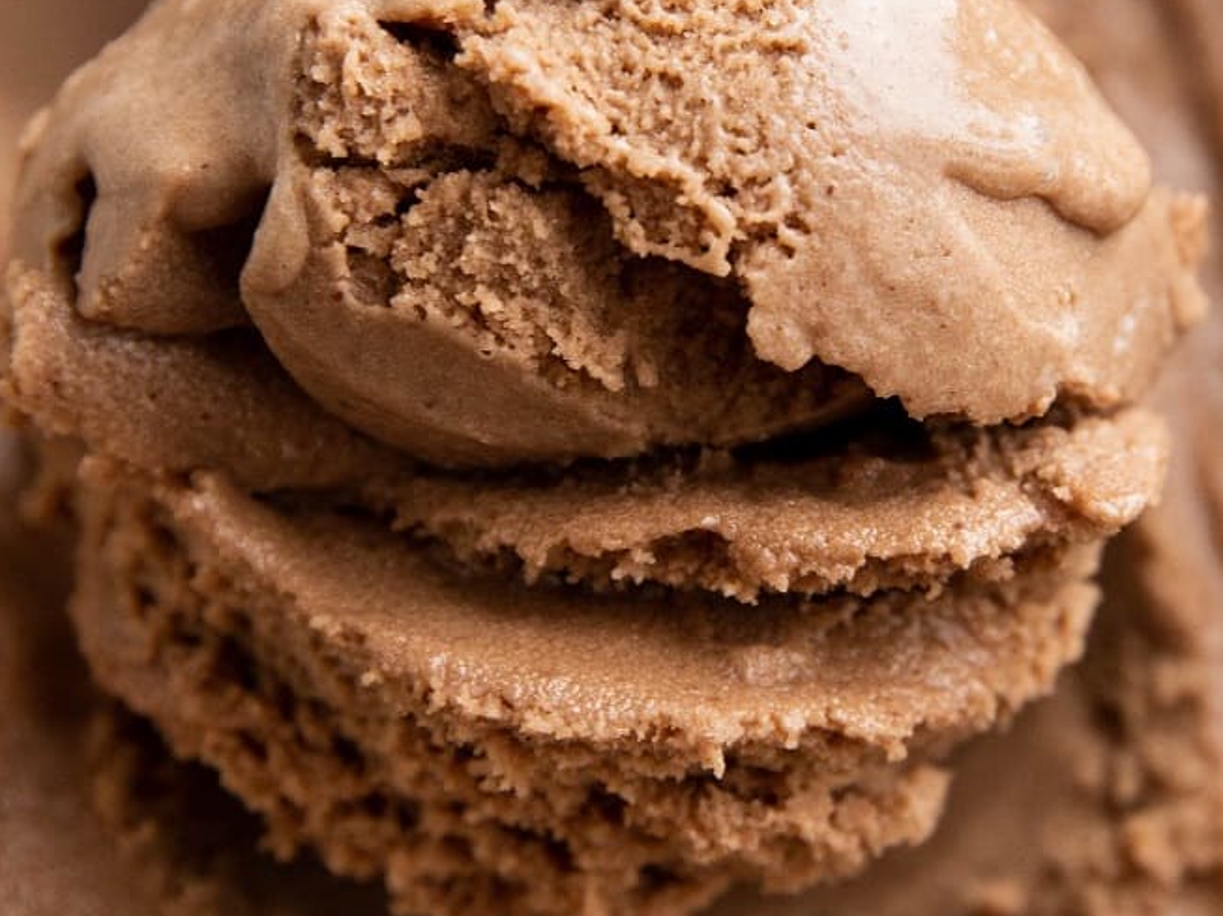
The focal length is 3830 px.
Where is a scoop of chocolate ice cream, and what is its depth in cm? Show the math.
Pixel: (590, 360)
Endpoints: (64, 501), (1197, 208)
Size in the image = √((1197 - 64)² + (501 - 208)²) = 1170 px
Real size ≈ 5.8 cm
Distance from the camera = focal length × real size / size in the image = 3830 × 5.8 / 1170 = 19.0 cm
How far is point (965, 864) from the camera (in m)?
0.215
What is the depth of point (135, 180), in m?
0.188
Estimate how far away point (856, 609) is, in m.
0.194
